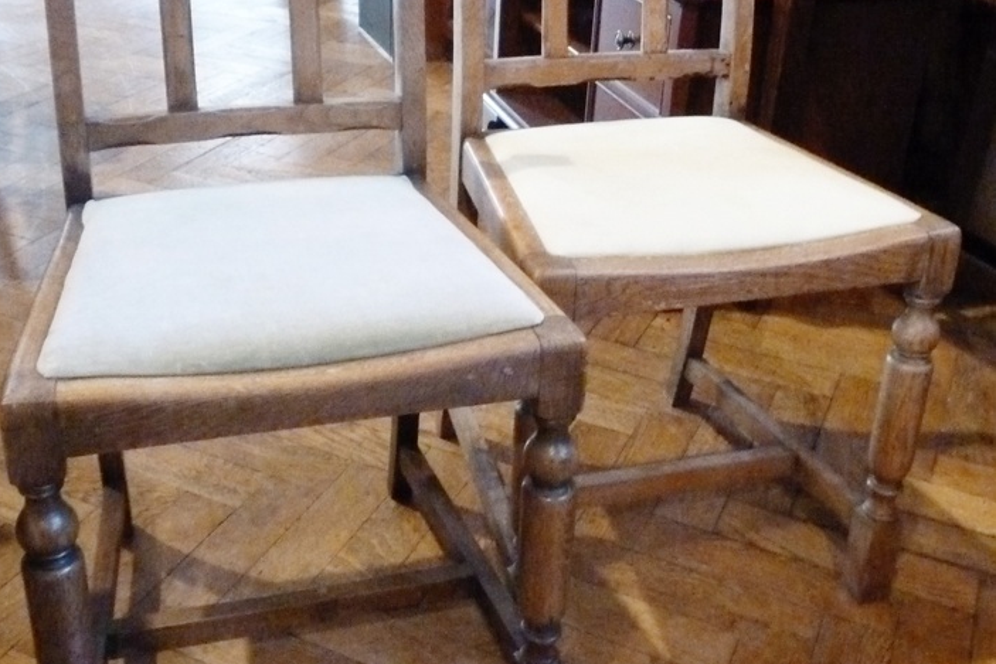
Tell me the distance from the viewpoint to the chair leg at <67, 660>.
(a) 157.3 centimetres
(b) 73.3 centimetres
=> (a)
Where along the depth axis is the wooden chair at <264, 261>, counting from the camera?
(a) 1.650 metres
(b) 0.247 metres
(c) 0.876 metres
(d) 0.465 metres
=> (a)
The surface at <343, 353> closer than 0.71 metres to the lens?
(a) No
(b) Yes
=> (a)
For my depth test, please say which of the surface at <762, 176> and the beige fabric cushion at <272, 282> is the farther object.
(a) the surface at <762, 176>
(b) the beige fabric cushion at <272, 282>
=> (a)
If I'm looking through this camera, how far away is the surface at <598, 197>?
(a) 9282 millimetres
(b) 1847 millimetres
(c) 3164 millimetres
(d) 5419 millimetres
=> (b)
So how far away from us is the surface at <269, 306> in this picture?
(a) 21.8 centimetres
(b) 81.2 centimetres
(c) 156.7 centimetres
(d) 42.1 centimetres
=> (c)
